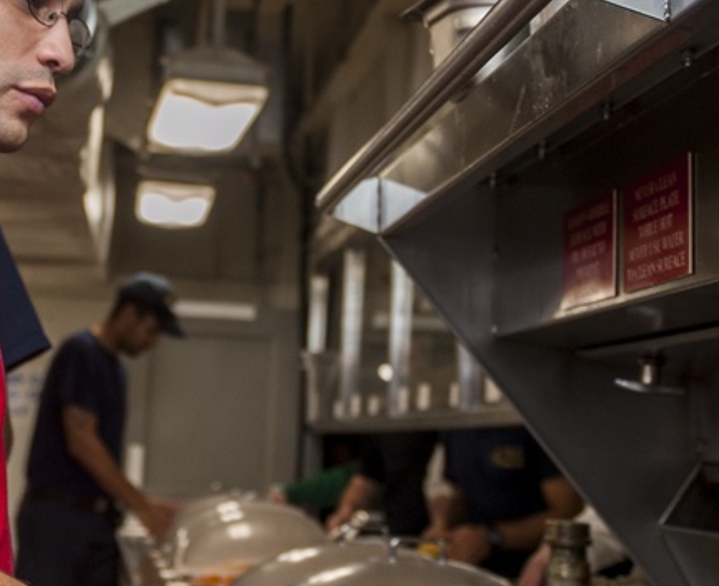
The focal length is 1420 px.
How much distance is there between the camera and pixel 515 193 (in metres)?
2.04

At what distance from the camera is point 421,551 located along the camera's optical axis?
10.6ft

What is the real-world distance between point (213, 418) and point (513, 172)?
827 cm

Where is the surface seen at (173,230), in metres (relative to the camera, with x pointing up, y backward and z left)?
(0.45, -10.43, 1.35)

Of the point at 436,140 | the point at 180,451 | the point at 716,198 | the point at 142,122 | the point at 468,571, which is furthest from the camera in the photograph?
the point at 180,451

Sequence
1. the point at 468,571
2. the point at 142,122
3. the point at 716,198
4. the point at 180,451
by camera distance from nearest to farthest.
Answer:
the point at 716,198 → the point at 468,571 → the point at 142,122 → the point at 180,451

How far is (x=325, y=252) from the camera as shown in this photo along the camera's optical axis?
8.21 meters

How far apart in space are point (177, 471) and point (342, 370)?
2396 millimetres

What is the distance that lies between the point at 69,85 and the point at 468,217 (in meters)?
2.68

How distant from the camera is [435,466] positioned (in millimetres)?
6666

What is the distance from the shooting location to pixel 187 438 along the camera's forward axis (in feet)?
32.7

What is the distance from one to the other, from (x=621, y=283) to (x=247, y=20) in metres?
6.18

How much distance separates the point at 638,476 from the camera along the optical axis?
207 centimetres

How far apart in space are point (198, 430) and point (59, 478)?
15.4 ft

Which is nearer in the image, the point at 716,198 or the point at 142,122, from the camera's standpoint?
the point at 716,198

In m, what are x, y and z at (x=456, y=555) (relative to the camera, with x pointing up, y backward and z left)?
(-0.80, -4.29, -0.30)

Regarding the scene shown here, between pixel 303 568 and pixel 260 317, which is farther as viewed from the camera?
pixel 260 317

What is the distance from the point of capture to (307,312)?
9.51 meters

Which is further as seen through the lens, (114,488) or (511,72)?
(114,488)

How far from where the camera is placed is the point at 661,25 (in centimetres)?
114

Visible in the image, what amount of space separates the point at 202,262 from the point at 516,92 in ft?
29.2

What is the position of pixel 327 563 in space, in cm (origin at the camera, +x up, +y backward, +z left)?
(-57, -296, 7)

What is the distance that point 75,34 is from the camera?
1443 millimetres
